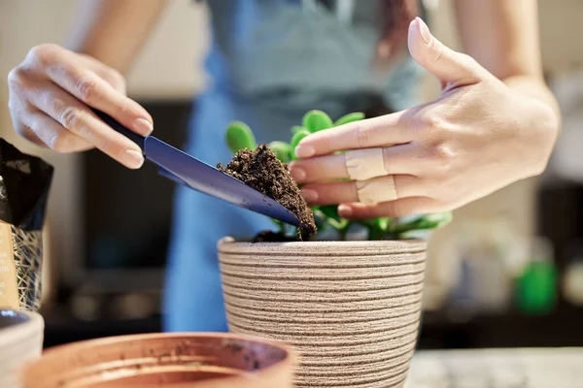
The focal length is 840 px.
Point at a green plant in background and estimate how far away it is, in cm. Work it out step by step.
Position in the image: (330, 212)
Opposite edges: (233, 121), (437, 228)
Size in the image = √((437 − 233)² + (228 − 121)²) = 230 px
Physical size ≈ 17.4 cm
Distance from the camera = focal length × physical size ÷ size in the image = 840 × 17.4 ÷ 230 = 63.5 cm
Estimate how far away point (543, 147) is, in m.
0.632
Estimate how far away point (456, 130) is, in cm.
58.6
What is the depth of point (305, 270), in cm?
53.3
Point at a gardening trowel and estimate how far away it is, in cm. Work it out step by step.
Position in the image: (203, 175)
Opposite edges: (92, 109), (298, 223)
Size in the image = √((298 − 92)² + (223 − 109)²) = 235 px
Physical size ≈ 15.5 cm
Distance from the camera = focal length × physical size ÷ size in the image = 840 × 15.5 ÷ 235 = 55.4 cm
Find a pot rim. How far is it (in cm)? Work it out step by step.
Position in the image: (170, 336)
Opposite edges: (28, 367), (289, 343)
Size in the image = √((289 − 28)² + (367 − 343)²) = 262 px
Physical size ≈ 13.8 cm
Distance from the camera = focal length × physical size ÷ size in the image = 840 × 13.8 ÷ 262 = 44.2 cm
